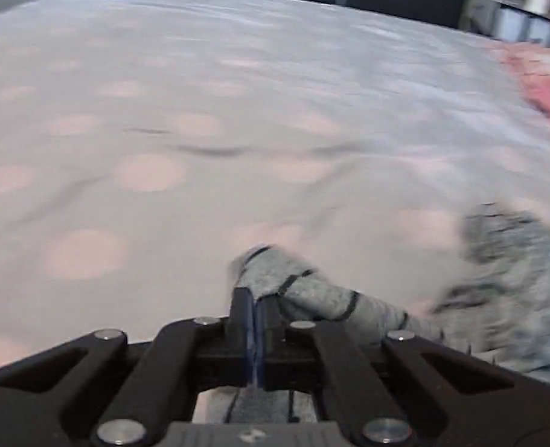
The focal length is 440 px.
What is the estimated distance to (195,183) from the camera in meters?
0.502

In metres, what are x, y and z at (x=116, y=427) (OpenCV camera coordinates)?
(-0.022, 0.030, 0.057)

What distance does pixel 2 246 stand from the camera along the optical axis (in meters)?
0.383

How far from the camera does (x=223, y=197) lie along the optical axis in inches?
19.21

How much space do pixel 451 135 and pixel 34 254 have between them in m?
0.609

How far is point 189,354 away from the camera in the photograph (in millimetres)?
87

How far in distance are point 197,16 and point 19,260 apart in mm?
930

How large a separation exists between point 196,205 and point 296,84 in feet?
1.269

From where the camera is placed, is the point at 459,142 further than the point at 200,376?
Yes

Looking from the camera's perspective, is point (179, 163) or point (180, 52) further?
point (180, 52)

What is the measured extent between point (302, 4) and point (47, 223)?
1.204 metres

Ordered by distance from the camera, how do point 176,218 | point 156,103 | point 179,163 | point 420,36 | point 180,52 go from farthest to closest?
point 420,36
point 180,52
point 156,103
point 179,163
point 176,218

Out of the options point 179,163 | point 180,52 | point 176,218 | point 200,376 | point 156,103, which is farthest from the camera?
point 180,52

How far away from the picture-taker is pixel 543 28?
1379mm

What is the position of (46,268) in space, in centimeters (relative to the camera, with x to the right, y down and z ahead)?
(-20.5, 4.3, 37.2)

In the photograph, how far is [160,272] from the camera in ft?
1.283

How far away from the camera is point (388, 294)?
0.401m

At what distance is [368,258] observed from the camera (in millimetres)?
436

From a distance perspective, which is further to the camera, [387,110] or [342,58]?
[342,58]

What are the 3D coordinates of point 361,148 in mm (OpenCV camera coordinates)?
(118, -100, 604)

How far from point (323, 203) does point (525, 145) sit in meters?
0.435

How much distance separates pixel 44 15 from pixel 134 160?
2.949ft

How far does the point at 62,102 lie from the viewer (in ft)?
2.080
